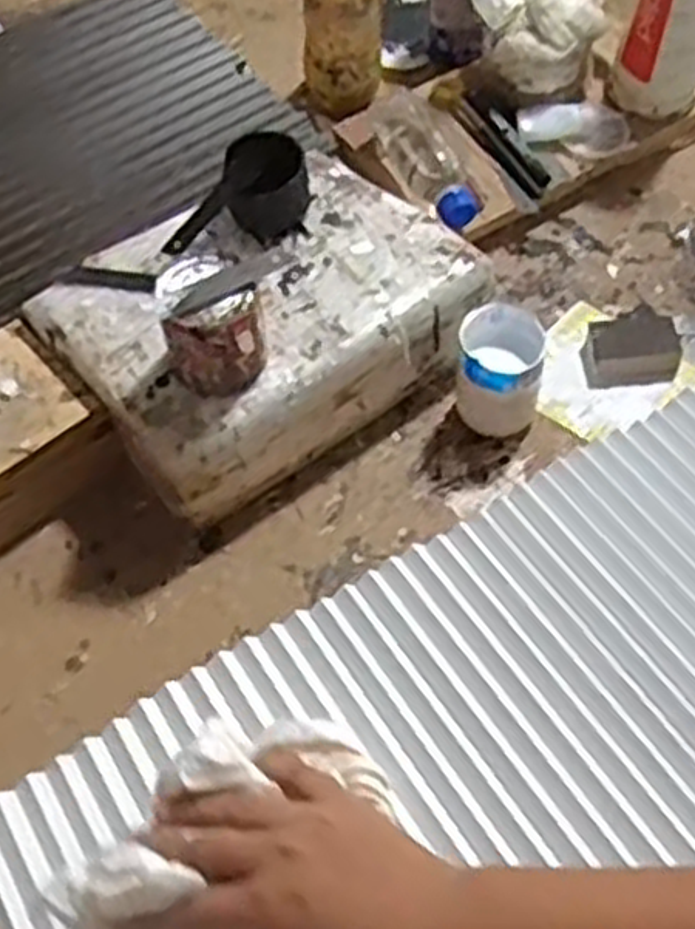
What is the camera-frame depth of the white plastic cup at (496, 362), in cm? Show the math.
Edges: (502, 301), (497, 438)
True size parallel to the image plane ≈ 10.1 cm
Size in the image = √((502 - 497)² + (438 - 301)²) = 137 px
Focal length ≈ 1090 px
Distance from the camera = focal length × true size / size in the image = 1090 × 10.1 / 137 = 80.4 cm
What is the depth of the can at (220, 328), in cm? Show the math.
Edges: (211, 256), (211, 397)
True size parallel to the image plane ≈ 9.1 cm
Size in the image = 397 - 256 = 141 px
Distance from the camera = focal length × true size / size in the image = 1090 × 9.1 / 141 = 70.3 cm
